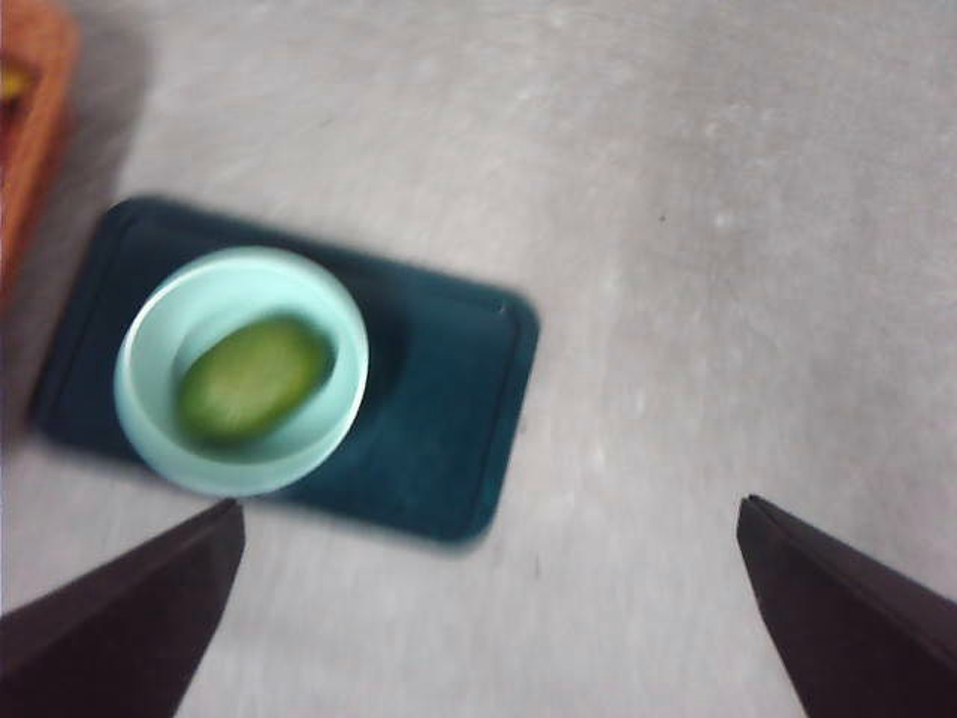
How much jaw opening does the avocado at [256, 379] require (centimetres)? Use a full sentence.

The avocado at [256, 379] measures 5.0 centimetres across.

Can u tell how long the avocado at [256, 379] is
I need it in centimetres. Use a full sentence.

At full length, the avocado at [256, 379] measures close to 8.2 centimetres.

Give me the depth of the avocado at [256, 379]. I need it in centimetres. Use a full sentence.

The distance between the lens and the avocado at [256, 379] is 34.5 centimetres.

